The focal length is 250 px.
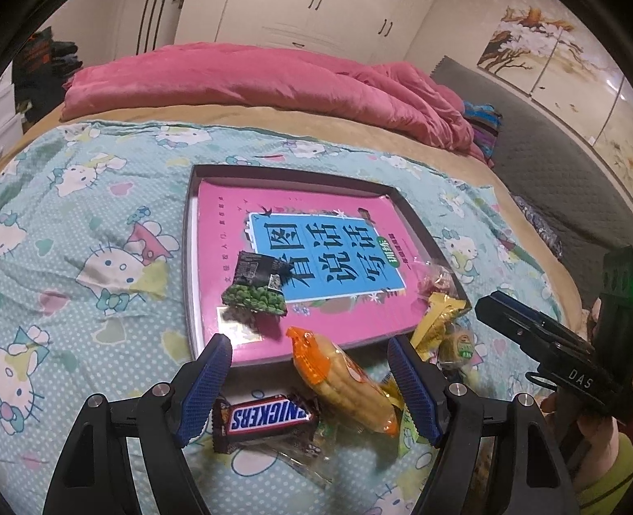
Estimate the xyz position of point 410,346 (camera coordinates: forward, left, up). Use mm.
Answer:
(102, -42, -39)

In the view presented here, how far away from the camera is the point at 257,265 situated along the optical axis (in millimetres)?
202

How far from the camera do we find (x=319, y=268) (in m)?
0.26

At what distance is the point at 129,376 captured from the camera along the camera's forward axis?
0.427 feet

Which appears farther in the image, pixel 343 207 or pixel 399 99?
pixel 399 99

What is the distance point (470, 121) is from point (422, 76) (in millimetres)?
702

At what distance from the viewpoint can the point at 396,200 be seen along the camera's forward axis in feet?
1.27

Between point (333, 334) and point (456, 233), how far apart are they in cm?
34.4

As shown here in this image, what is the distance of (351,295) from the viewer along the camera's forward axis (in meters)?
0.25

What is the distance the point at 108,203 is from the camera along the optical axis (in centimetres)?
21.1

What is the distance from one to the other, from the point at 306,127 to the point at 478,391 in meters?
0.56

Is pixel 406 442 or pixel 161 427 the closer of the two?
pixel 161 427

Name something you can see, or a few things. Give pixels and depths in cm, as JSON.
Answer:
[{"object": "orange-ended cracker pack", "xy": [346, 380], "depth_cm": 13.5}, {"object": "pink book", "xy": [317, 244], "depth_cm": 28.2}]

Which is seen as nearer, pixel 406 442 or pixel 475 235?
pixel 406 442

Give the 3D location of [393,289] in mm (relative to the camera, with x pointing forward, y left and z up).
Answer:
(282, -89, -36)

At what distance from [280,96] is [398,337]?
603mm

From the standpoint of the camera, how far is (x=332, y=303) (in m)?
0.24

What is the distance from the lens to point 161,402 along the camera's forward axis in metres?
0.06
